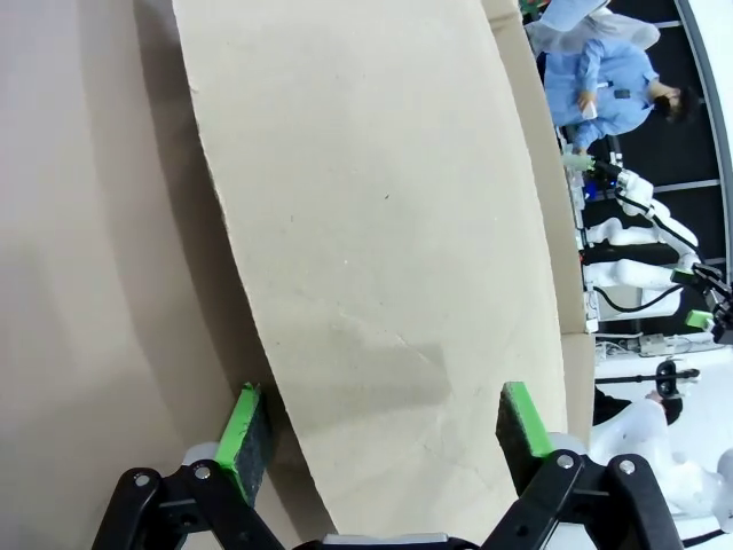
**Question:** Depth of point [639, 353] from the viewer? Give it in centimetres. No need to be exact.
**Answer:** ~402 cm

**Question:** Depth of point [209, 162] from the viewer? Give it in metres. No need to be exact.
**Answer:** ~0.12 m

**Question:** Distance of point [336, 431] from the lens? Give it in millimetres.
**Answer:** ~140 mm

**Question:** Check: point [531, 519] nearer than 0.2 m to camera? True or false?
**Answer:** True

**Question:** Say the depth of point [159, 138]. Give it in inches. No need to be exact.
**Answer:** ~5 in

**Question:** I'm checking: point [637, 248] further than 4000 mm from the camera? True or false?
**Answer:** False

